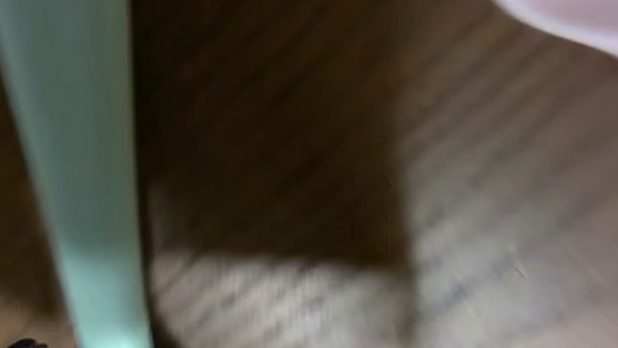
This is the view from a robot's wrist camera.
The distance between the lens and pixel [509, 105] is 90 mm.
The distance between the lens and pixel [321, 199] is 94 mm.
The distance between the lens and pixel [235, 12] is 81 mm.
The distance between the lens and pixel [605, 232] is 100 mm.
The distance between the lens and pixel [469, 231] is 98 mm.
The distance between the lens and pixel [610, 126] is 93 mm.
